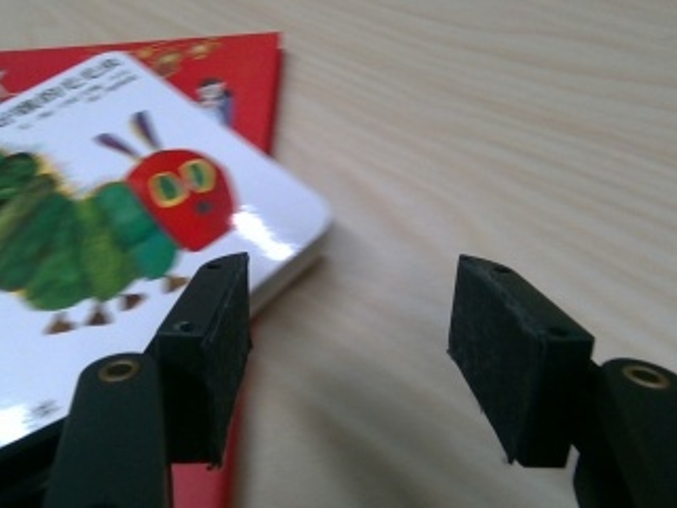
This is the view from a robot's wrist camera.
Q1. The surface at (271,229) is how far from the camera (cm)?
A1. The surface at (271,229) sits about 12.6 cm away.

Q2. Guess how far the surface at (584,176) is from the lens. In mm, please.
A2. 161 mm.

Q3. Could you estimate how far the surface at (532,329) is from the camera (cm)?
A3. Depth: 7.1 cm.

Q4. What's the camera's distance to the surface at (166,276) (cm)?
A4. The surface at (166,276) sits about 11.7 cm away.

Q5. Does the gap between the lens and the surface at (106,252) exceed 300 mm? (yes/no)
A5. No

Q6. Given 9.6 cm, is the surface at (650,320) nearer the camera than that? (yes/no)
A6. No

